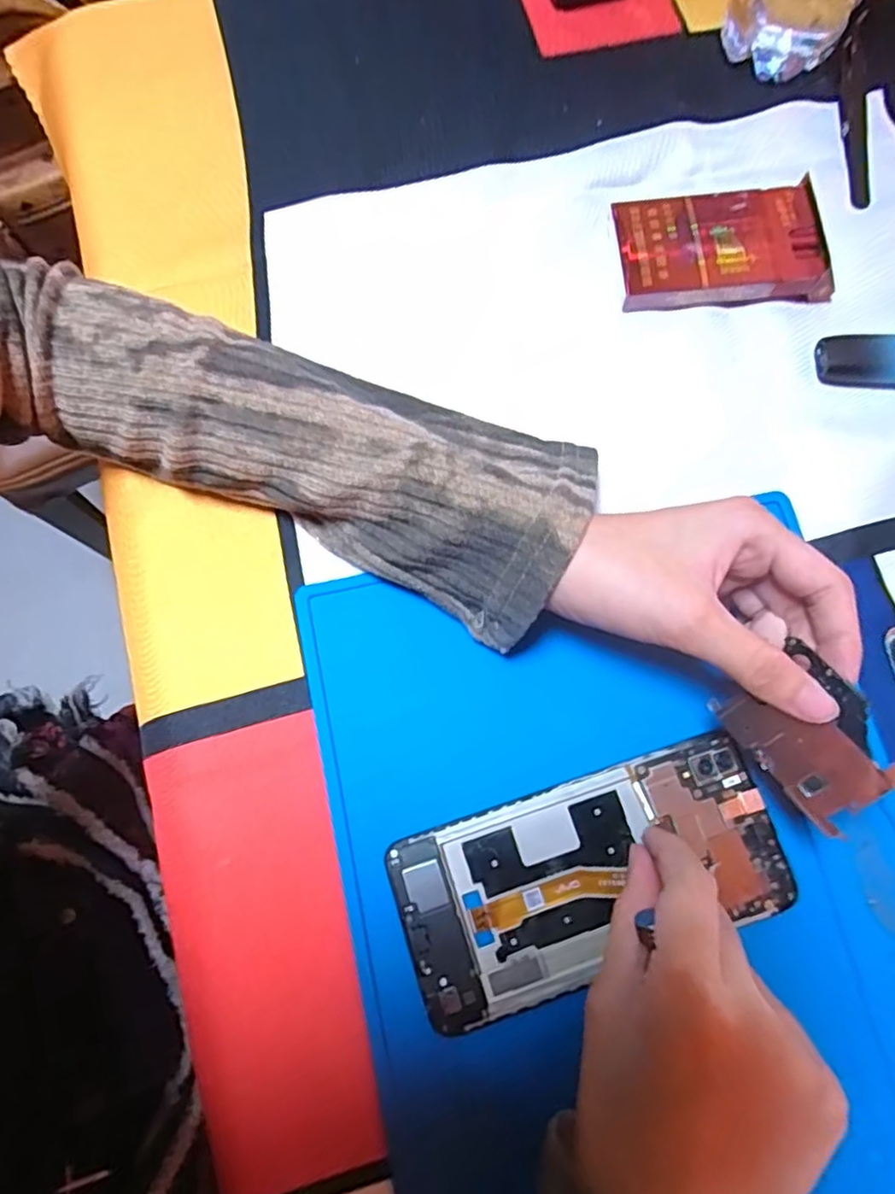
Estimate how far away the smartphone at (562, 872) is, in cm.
25.9
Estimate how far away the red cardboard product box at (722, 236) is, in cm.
33.0
